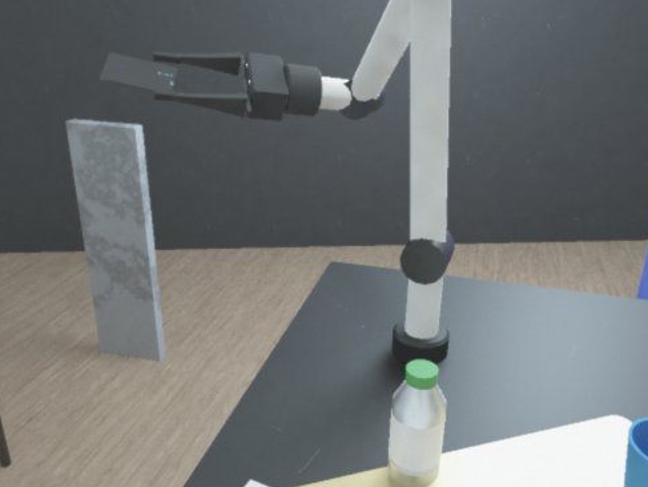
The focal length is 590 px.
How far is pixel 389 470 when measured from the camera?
0.59m

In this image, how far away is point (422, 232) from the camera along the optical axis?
27.81 inches

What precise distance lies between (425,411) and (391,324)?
0.33 meters

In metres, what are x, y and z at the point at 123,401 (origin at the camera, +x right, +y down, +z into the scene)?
(-0.681, 0.538, 2.074)

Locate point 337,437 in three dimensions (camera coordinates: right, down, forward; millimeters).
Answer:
(15, 209, 639)

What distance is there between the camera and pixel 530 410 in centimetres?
67.9

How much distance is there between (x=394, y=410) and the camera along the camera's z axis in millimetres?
557

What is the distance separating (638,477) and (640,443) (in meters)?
0.05

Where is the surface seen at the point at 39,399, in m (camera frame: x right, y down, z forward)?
(-0.961, 0.530, 2.082)

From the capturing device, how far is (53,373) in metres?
2.23

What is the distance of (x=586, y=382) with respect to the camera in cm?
72.9

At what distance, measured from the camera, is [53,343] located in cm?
240.7

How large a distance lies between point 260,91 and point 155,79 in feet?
0.44

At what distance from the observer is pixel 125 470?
177.5 cm

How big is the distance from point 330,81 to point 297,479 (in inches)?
21.00

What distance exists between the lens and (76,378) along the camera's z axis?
7.200 feet
